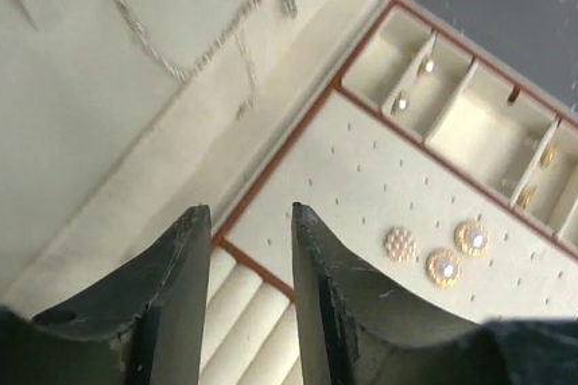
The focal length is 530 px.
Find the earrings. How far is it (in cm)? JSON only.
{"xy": [441, 256], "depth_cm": 23.4}
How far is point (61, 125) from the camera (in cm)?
15.3
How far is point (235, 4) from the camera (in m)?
0.196
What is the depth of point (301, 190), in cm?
23.7
